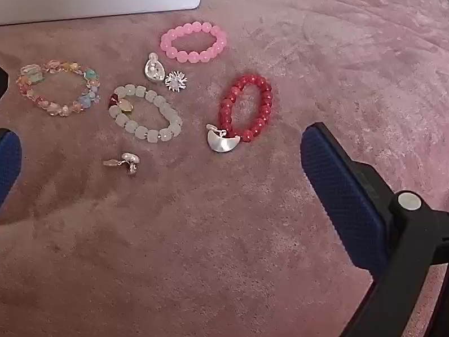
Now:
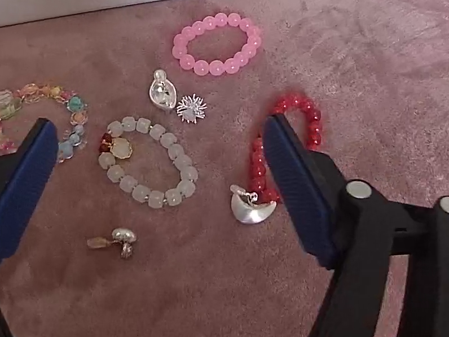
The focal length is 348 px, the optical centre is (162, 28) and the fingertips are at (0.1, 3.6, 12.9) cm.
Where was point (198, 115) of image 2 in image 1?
[181, 86]
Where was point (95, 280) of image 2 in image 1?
[108, 191]
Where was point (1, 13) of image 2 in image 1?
[22, 12]
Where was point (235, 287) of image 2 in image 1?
[214, 189]
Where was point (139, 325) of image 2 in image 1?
[145, 218]
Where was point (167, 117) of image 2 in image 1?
[157, 86]
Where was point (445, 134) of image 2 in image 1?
[372, 104]
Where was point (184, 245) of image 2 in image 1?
[174, 165]
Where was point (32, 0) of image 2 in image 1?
[48, 3]
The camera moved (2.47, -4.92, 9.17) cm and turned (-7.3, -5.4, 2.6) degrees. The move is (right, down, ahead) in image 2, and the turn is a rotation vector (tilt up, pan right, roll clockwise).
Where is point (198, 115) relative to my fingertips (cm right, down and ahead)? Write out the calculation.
In image 1: (181, 86)
Lens distortion: small
With the camera's turn undone = (181, 86) rotated by (7.3, 5.4, -2.6) degrees = (215, 40)
Parallax in y = 40 - 115 = -75 px
Pixels from centre = 40 - 28 = 12 px
Depth = (focal length * move down - pixels from centre * move ahead) / parallax = (348 * (-4.92) - 12 * 9.17) / (-75) = (-1712.16 - 110.04) / (-75) = -1822.2 / (-75) = 24.3 cm
Right of the camera: about 2.6 cm
Down from the camera: about 6.3 cm
From the fingertips = (right, down, depth) - fingertips = (2.6, 6.3, 24.3) - (0.1, 3.6, 12.9) = (2.5, 2.7, 11.4) cm
Is that point where the fingertips would close? no
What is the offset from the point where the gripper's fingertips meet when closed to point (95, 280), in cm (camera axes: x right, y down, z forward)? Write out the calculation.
In image 1: (108, 191)
Lens distortion: too large to triangulate
Depth by eye: about 14.7 cm
Right of the camera: about -3.6 cm
Down from the camera: about 13.5 cm
From the fingertips = (right, down, depth) - fingertips = (-3.6, 13.5, 14.7) - (0.1, 3.6, 12.9) = (-3.7, 9.9, 1.8) cm
Is that point where the fingertips would close? no
